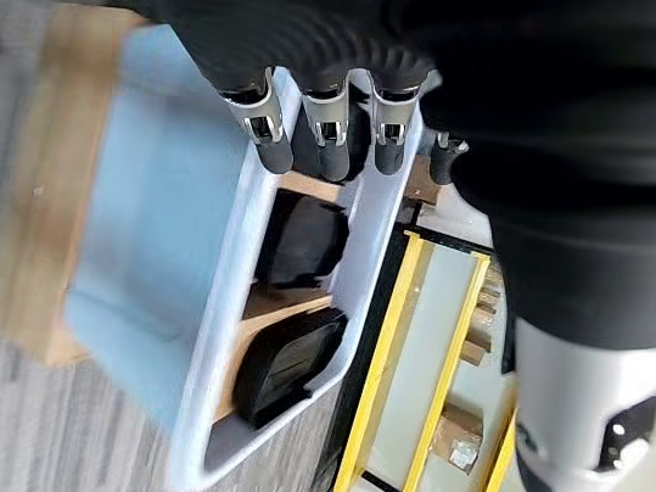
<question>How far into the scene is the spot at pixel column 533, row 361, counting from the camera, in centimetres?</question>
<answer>6.4 centimetres</answer>
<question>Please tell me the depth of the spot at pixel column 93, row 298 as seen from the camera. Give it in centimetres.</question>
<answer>42.5 centimetres</answer>
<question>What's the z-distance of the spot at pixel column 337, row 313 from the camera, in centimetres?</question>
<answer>59.1 centimetres</answer>
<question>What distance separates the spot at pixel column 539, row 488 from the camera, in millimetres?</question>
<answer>71 millimetres</answer>
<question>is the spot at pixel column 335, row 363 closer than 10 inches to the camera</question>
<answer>Nope</answer>
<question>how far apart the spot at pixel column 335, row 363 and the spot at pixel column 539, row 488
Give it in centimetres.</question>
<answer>58.0 centimetres</answer>
